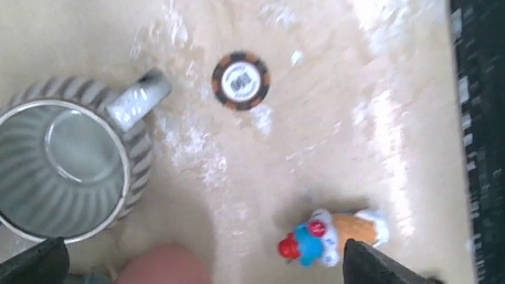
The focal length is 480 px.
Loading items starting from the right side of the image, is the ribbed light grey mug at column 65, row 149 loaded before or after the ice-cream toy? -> after
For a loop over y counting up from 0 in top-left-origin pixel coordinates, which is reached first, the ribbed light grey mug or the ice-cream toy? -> the ribbed light grey mug
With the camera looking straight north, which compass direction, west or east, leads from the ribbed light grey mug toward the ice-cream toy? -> east
